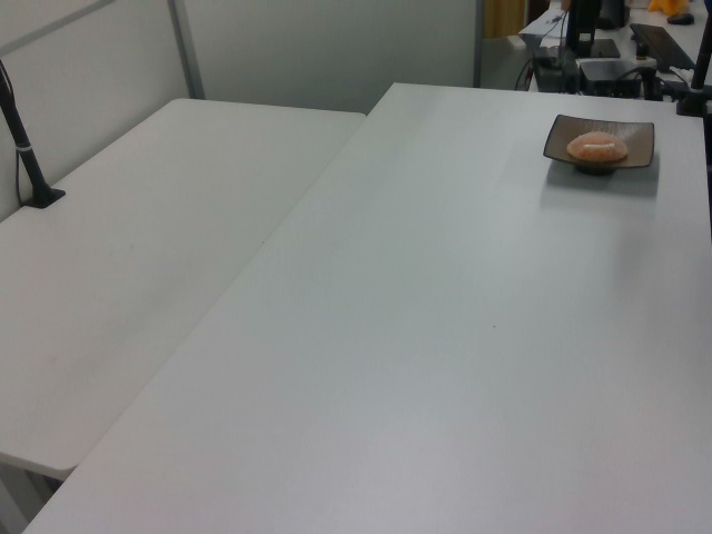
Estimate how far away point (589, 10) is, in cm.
103.2
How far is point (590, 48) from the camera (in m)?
1.077
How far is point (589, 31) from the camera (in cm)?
105.0
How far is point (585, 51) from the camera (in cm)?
107.5
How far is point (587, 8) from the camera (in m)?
1.031
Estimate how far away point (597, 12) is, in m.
1.058
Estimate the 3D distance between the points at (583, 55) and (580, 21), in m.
0.061
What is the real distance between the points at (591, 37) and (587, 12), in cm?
4.7
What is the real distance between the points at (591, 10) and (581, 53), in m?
0.071
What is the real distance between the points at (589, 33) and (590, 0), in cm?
5.2
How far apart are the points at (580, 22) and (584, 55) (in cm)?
6.0
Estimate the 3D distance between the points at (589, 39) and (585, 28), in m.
0.027
